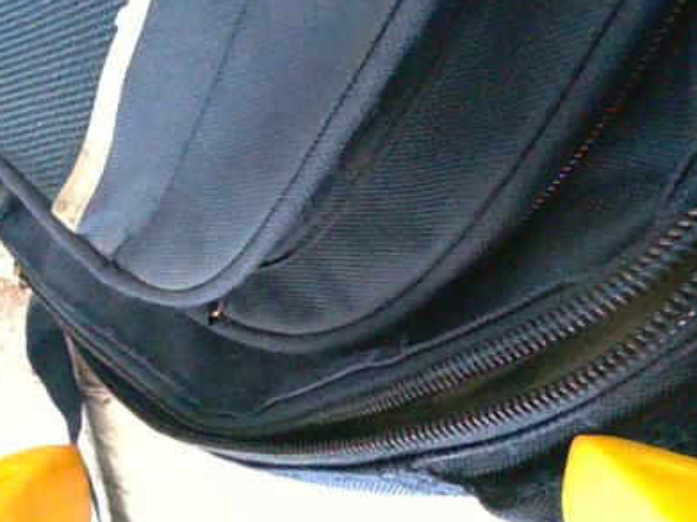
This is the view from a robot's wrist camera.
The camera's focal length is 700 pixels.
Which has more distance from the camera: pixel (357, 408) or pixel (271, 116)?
Pixel (357, 408)
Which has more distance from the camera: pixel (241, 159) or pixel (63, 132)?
Pixel (63, 132)
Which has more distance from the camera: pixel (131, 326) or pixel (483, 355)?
Pixel (131, 326)
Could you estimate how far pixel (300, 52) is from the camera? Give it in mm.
123 millimeters
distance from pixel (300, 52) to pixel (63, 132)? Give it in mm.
71 millimeters
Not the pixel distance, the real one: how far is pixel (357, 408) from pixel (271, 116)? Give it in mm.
65 millimeters
